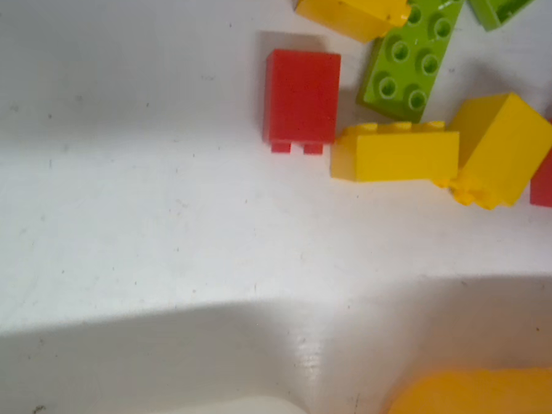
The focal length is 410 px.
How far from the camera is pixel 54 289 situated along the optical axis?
7.56 inches

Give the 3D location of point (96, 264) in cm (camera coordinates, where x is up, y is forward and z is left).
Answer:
(-2.7, 19.6, 9.0)

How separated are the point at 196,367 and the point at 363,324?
9.4cm

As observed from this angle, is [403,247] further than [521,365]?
No

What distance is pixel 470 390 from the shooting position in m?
0.217

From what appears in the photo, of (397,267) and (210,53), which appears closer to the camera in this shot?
(210,53)

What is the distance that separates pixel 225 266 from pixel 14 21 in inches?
5.63

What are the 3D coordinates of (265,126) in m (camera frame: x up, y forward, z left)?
(0.035, 0.200, 0.006)

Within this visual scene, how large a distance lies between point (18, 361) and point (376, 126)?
0.664 ft

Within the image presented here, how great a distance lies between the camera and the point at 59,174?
18.7cm

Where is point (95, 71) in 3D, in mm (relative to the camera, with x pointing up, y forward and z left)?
(58, 186, 84)

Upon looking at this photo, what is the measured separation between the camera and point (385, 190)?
227 mm

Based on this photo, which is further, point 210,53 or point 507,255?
point 507,255

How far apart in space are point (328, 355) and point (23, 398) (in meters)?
0.161

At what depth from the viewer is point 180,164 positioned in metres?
0.200

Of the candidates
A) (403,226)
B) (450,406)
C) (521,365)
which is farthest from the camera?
(521,365)

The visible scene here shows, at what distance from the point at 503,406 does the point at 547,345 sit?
8.9 centimetres

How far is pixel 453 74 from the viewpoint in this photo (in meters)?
0.227

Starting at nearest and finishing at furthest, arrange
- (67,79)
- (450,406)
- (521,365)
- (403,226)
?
(67,79)
(450,406)
(403,226)
(521,365)

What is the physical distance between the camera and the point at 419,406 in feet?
0.717

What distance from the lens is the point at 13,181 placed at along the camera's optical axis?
182 millimetres

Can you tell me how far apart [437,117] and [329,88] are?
6.6cm

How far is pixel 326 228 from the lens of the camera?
0.222m
